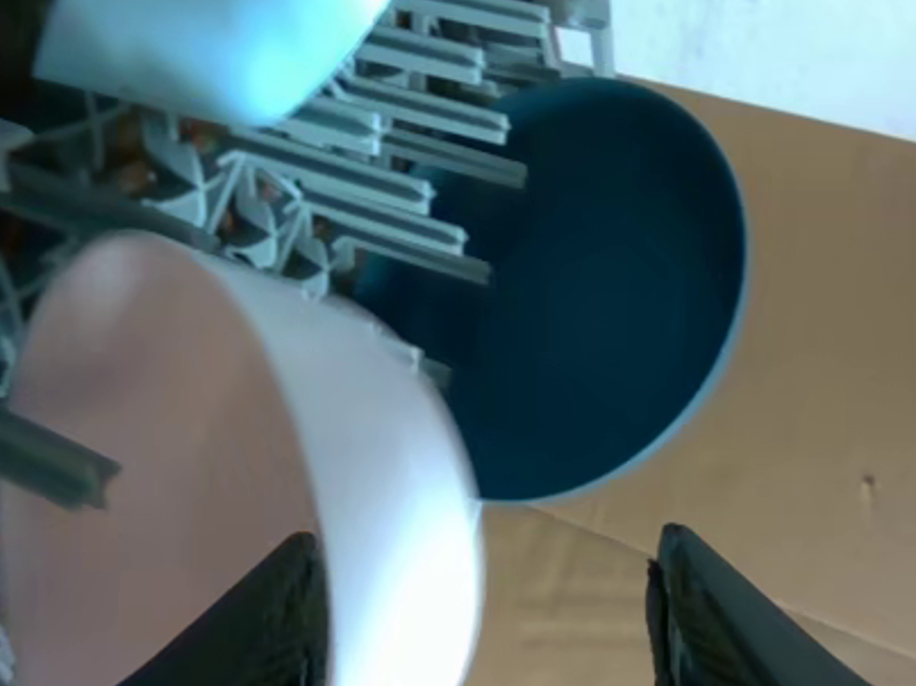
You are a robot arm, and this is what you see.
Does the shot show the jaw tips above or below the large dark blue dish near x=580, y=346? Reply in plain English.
The jaw tips appear below the large dark blue dish near x=580, y=346 in the shot.
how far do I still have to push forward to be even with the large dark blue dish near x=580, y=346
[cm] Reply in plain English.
That'd be 23.1 cm.
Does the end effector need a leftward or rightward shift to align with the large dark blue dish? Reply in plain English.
The large dark blue dish? right.
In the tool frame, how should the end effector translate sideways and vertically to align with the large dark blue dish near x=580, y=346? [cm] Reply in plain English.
It's 4.7 cm right and 7.9 cm down in the gripper's frame.
